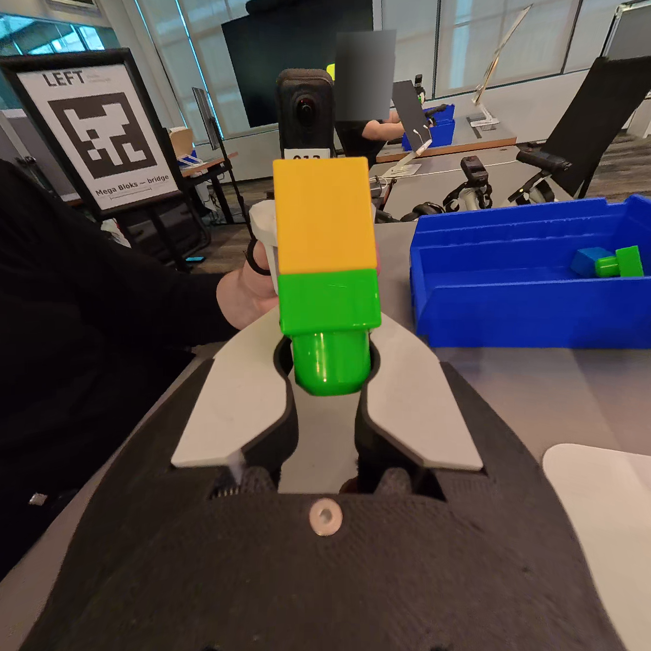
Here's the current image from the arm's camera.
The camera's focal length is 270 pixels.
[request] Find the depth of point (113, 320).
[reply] 345 mm
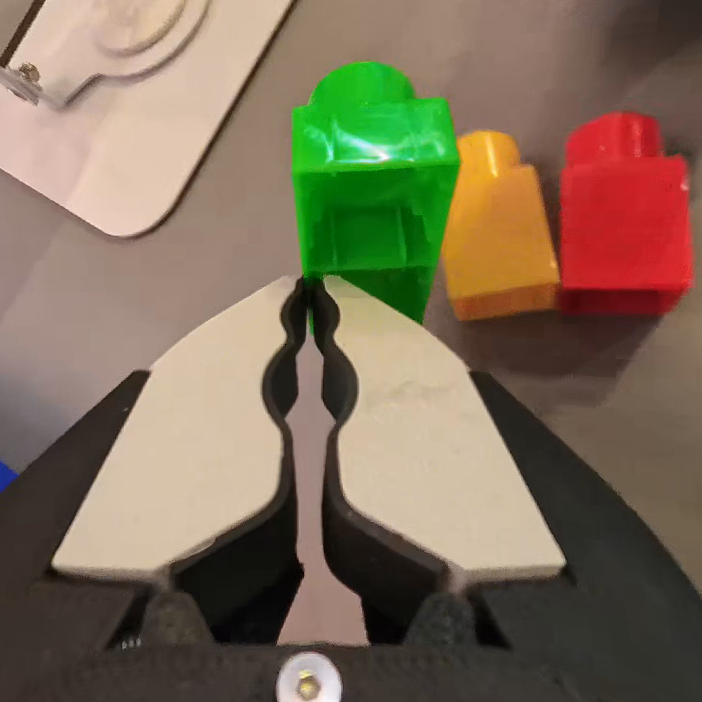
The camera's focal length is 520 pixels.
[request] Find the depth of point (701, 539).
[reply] 161 mm
